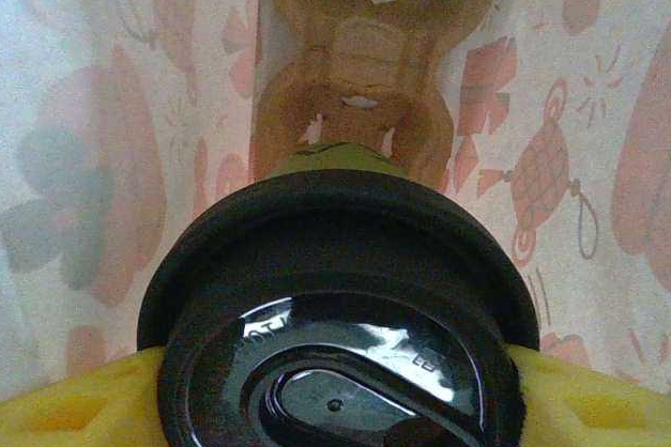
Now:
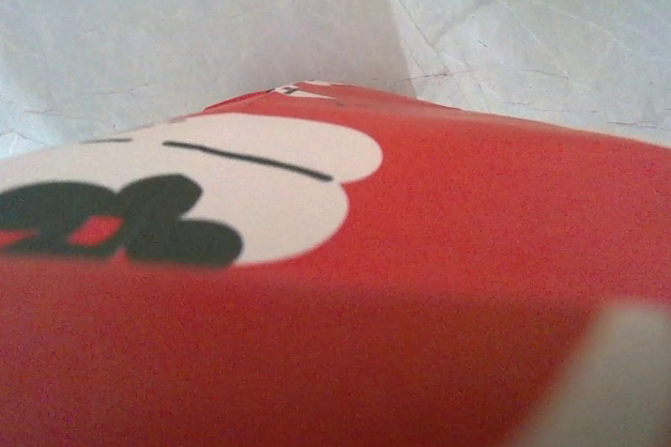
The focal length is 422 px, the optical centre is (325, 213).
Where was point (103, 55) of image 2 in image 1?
out of view
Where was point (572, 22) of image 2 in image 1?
out of view
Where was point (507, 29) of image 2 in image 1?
out of view
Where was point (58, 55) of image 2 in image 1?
out of view
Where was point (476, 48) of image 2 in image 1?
out of view
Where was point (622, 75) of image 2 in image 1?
out of view
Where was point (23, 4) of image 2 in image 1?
out of view
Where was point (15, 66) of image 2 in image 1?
out of view
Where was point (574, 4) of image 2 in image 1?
out of view
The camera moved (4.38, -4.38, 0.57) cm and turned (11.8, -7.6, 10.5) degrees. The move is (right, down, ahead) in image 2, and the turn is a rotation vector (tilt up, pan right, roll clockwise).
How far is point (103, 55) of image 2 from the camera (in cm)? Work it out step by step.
In image 1: out of view, so can't triangulate
Depth: about 24.0 cm
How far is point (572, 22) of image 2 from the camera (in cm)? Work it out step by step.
In image 1: out of view, so can't triangulate
Depth: about 20.7 cm
